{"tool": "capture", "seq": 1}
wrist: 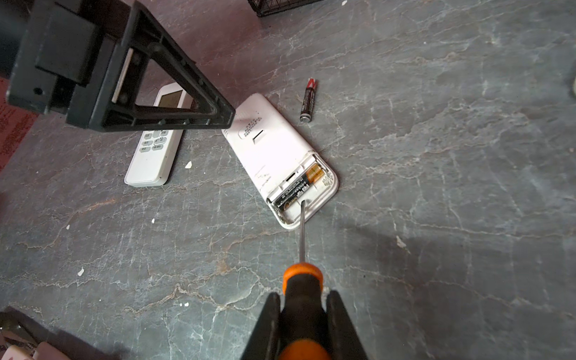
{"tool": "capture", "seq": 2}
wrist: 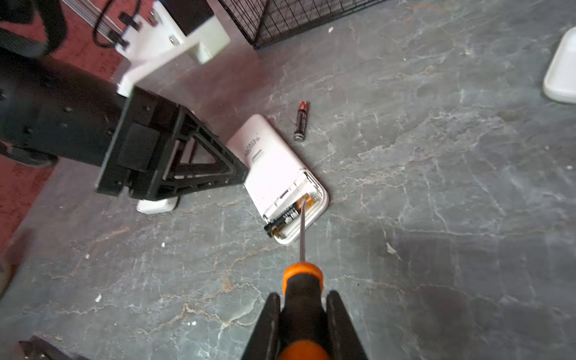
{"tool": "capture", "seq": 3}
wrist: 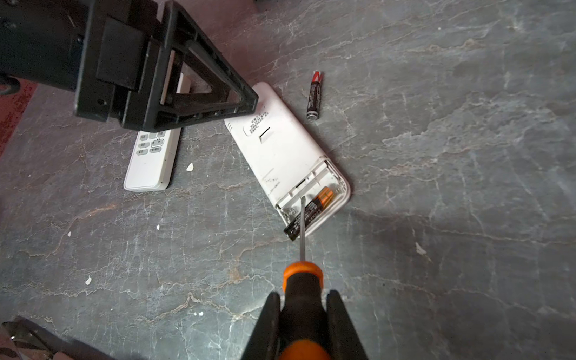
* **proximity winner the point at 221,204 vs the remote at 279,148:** remote at 279,148
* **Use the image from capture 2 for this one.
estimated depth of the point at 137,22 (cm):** 18.1
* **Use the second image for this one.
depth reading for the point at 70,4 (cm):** 64.3
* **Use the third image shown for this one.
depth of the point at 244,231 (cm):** 20.2
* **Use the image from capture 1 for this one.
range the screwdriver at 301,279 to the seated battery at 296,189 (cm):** 9.4
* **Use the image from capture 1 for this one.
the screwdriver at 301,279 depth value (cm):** 9.0
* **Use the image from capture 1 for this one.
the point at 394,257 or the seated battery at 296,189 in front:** point at 394,257
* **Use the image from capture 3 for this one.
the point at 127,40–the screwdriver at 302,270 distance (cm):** 12.9
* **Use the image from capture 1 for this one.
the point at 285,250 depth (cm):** 18.0
